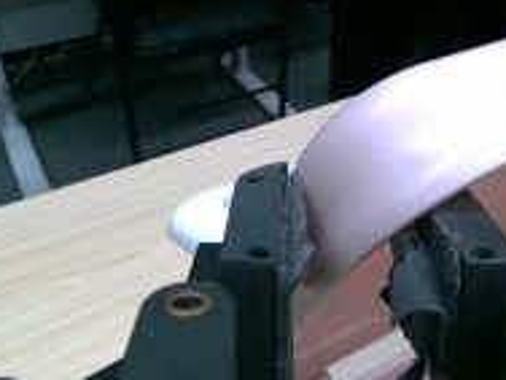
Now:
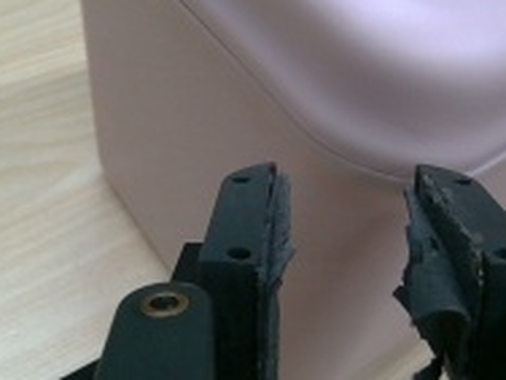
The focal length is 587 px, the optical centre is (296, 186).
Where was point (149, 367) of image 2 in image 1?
on the gripper
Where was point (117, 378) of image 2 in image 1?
on the gripper
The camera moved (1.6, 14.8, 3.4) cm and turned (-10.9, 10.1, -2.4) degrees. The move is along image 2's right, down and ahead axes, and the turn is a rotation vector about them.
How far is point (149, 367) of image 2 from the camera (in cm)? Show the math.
Match in image 1: it moves with the camera, so can't triangulate
Estimated depth ≈ 5.9 cm
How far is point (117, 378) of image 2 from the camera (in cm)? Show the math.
Match in image 1: it moves with the camera, so can't triangulate
Estimated depth ≈ 5.8 cm
